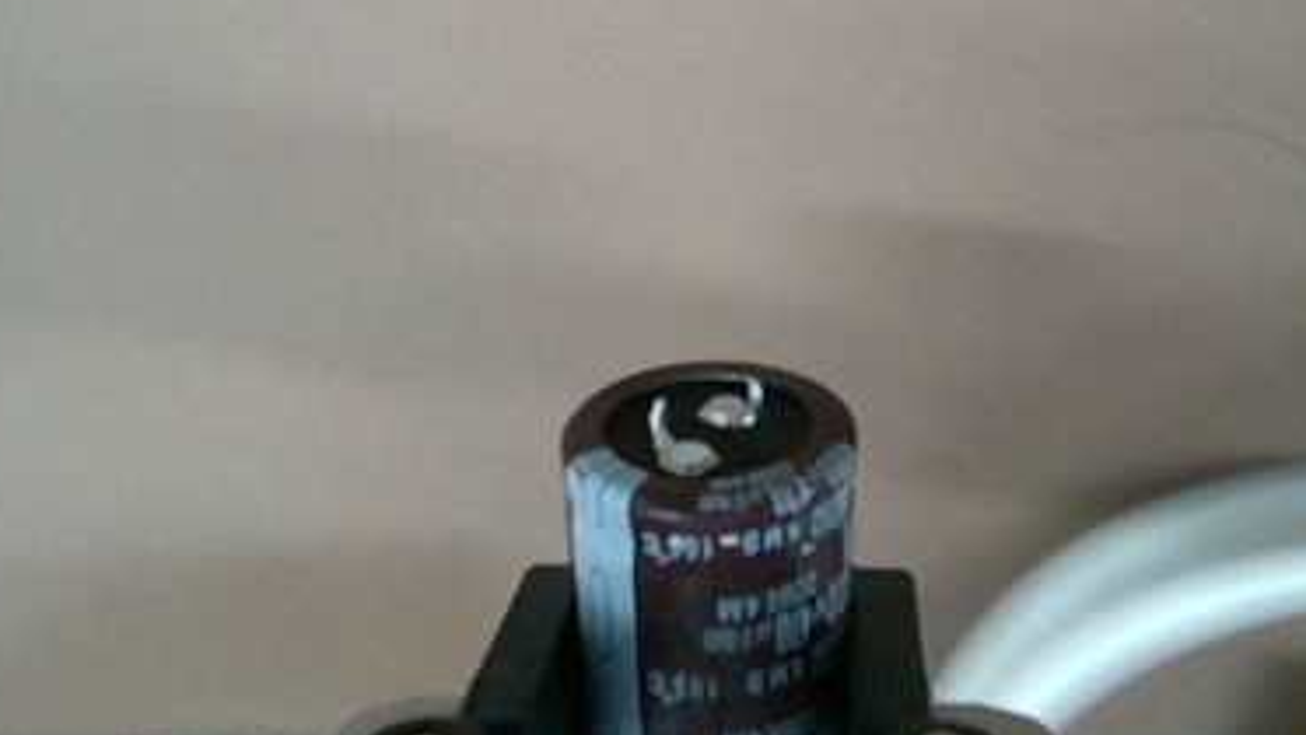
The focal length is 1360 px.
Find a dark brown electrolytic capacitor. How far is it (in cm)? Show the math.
Pixel: (709, 614)
Edges: (579, 619), (849, 619)
Span in pixels = 849 - 579 = 270 px
Physical span ≈ 2.7 cm
Distance = focal length · physical span / span in pixels = 1360 · 2.7 / 270 = 13.6 cm
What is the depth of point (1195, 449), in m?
0.230
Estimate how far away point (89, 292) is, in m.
0.237
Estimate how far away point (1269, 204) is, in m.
0.214
